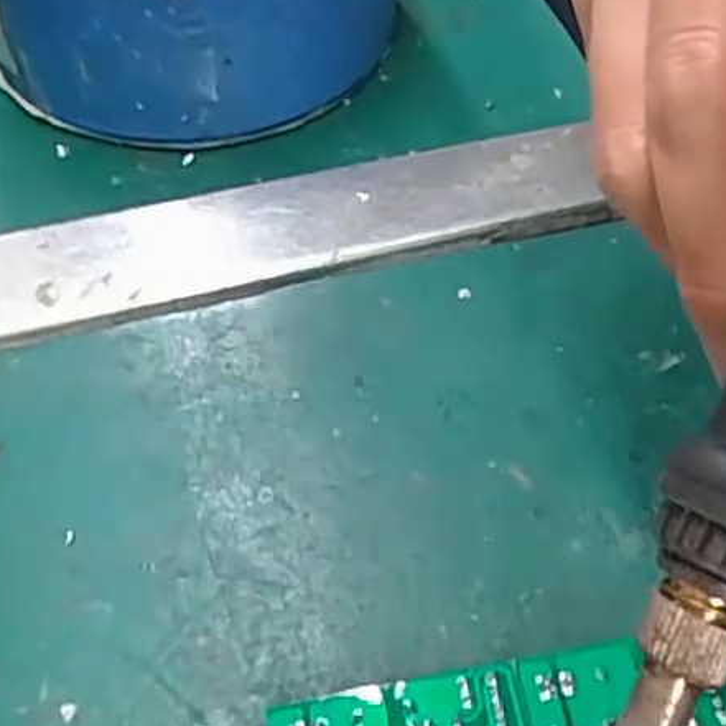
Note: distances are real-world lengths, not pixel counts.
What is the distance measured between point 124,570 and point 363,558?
0.158 ft

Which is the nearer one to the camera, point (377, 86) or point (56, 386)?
point (56, 386)

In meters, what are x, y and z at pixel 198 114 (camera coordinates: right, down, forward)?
(-0.043, -0.065, 0.252)

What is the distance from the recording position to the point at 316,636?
0.636ft

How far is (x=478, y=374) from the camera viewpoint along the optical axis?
0.227 meters

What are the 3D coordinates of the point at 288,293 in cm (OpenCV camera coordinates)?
(-1.8, -1.7, 23.8)

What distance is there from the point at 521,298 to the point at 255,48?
9.2 centimetres

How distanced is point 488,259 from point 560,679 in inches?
4.24

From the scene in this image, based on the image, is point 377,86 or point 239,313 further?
point 377,86

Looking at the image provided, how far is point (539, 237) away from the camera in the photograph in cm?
24.8

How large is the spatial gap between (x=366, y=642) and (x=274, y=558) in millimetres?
25

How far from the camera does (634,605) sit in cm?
19.4

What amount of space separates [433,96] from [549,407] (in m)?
0.105

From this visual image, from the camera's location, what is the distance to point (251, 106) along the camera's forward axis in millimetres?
253

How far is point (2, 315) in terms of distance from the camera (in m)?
0.231

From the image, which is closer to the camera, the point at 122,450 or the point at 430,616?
the point at 430,616

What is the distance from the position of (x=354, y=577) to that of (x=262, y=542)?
21 mm

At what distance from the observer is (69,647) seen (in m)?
0.194

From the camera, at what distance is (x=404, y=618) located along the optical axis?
196mm

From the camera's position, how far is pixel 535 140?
0.853 ft

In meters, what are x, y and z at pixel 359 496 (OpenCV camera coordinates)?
(-0.001, 0.028, 0.210)

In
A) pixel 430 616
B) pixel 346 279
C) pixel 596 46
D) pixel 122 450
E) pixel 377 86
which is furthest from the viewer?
pixel 377 86

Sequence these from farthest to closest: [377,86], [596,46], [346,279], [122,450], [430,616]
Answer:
[377,86], [346,279], [122,450], [430,616], [596,46]
